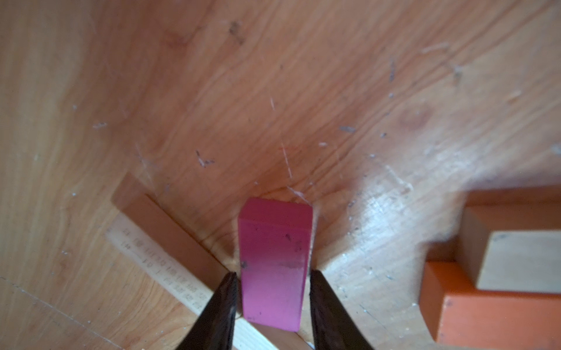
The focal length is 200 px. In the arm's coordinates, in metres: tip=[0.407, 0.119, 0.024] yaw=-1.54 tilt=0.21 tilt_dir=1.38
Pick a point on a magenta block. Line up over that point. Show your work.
Magenta block: pixel (273, 222)
Going straight down, the gripper lands at: (276, 282)
Error right in the image ≈ 0.000 m
Error up in the image ≈ 0.038 m
Image right, in the arm's axes = (cos(yaw), sin(yaw)) = (cos(-1.54), sin(-1.54)) = (0.031, -1.000)
Image up, in the arm's axes = (-sin(yaw), cos(yaw)) = (1.000, 0.031)
Move = error right * image right + error up * image up = 0.000 * (0.031, -1.000) + 0.038 * (1.000, 0.031) = (0.038, 0.001) m
Goal = tip + move = (0.407, 0.119) + (0.038, 0.001) = (0.445, 0.120) m
Distance to move = sqrt(0.038^2 + 0.001^2) = 0.038 m
Already lined up (within 0.02 m)? 0.038 >= 0.02, so no
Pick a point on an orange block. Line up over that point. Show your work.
Orange block: pixel (470, 317)
Going straight down, the gripper lands at: (276, 282)
Error right in the image ≈ 0.075 m
Error up in the image ≈ 0.009 m (as if seen from straight overhead; perspective puts the point's pixel below the landing spot)
Image right, in the arm's axes = (cos(yaw), sin(yaw)) = (cos(-1.54), sin(-1.54)) = (0.031, -1.000)
Image up, in the arm's axes = (-sin(yaw), cos(yaw)) = (1.000, 0.031)
Move = error right * image right + error up * image up = 0.075 * (0.031, -1.000) + 0.009 * (1.000, 0.031) = (0.011, -0.075) m
Goal = tip + move = (0.407, 0.119) + (0.011, -0.075) = (0.418, 0.044) m
Distance to move = sqrt(0.011^2 + (-0.075)^2) = 0.076 m
Already lined up (within 0.02 m)? 0.076 >= 0.02, so no
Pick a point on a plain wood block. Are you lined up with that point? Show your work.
Plain wood block: pixel (503, 242)
Going straight down, the gripper lands at: (276, 282)
Error right in the image ≈ 0.074 m
Error up in the image ≈ 0.041 m
Image right, in the arm's axes = (cos(yaw), sin(yaw)) = (cos(-1.54), sin(-1.54)) = (0.031, -1.000)
Image up, in the arm's axes = (-sin(yaw), cos(yaw)) = (1.000, 0.031)
Move = error right * image right + error up * image up = 0.074 * (0.031, -1.000) + 0.041 * (1.000, 0.031) = (0.043, -0.073) m
Goal = tip + move = (0.407, 0.119) + (0.043, -0.073) = (0.450, 0.046) m
Distance to move = sqrt(0.043^2 + (-0.073)^2) = 0.085 m
Lined up (within 0.02 m)? 0.085 >= 0.02, so no
